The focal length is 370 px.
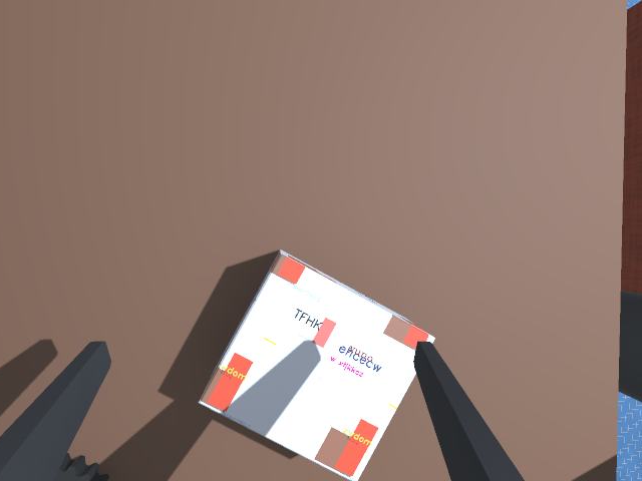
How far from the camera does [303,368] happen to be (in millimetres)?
165

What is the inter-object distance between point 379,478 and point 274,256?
0.463 feet

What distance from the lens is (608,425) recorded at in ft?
0.753

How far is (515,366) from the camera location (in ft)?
0.729

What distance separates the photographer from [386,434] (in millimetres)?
214

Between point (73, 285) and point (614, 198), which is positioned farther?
point (614, 198)

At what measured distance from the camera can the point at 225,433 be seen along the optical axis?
0.669 ft

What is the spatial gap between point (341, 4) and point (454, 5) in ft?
0.212

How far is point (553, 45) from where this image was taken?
8.71 inches

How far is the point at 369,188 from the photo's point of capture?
0.691 feet

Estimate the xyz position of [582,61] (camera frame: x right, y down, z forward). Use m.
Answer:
(0.150, -0.103, 0.223)

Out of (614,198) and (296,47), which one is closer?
(296,47)

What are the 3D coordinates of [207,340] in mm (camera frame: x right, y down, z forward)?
(-64, 55, 202)

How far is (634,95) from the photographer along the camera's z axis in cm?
58.2

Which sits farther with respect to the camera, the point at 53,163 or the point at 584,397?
the point at 584,397

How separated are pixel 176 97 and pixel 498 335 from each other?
0.226m

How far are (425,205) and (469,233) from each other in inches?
1.20

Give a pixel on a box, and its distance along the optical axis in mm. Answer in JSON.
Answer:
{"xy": [315, 367], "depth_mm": 166}
